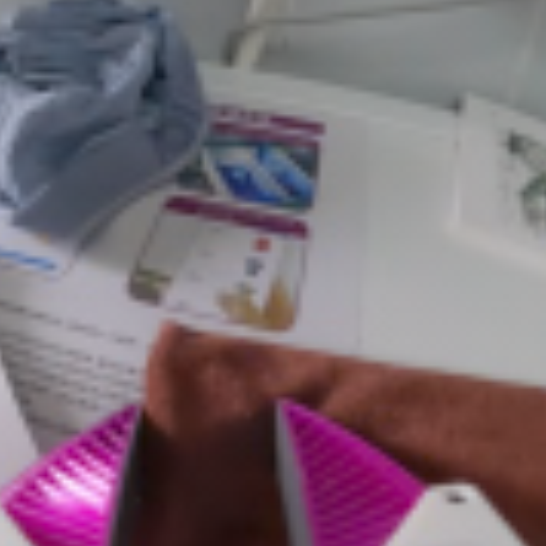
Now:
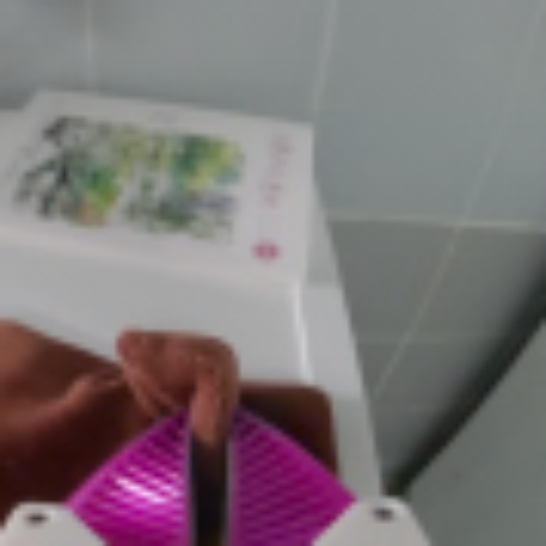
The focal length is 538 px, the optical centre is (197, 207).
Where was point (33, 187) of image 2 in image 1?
[535, 209]
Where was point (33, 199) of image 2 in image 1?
[543, 223]
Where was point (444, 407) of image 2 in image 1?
out of view
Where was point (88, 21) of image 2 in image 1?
[533, 38]
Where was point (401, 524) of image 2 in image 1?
on the gripper
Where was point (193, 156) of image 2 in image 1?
out of view
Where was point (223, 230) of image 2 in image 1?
out of view
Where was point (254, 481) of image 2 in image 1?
on the gripper
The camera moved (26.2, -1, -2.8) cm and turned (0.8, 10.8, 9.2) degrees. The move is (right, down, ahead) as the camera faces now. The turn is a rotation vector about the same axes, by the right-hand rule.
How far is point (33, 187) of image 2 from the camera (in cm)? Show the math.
Same point in image 1: (535, 209)
Lens distortion: too large to triangulate
Depth by eye ≈ 35.4 cm
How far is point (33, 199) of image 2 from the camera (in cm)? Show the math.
Same point in image 1: (543, 223)
Lens distortion: too large to triangulate
Depth by eye ≈ 34.4 cm
